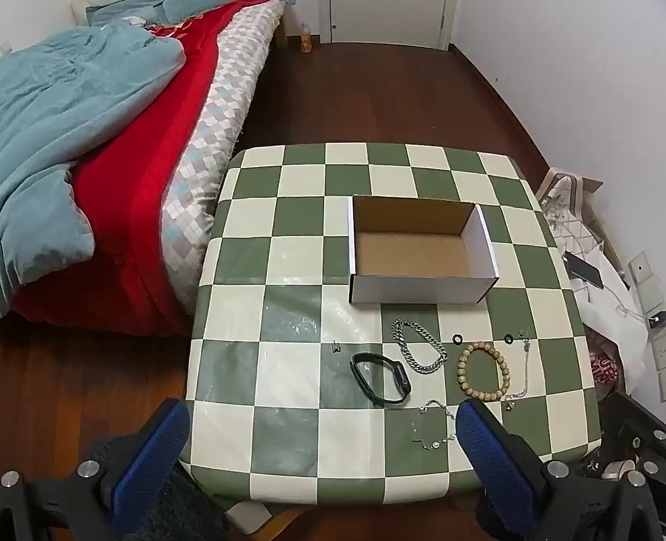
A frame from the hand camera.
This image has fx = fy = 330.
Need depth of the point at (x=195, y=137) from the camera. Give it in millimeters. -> 597mm
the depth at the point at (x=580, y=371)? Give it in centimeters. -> 36.5cm
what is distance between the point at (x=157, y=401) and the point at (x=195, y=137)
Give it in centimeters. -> 70.0cm
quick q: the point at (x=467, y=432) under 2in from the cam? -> no
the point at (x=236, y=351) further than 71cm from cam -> no
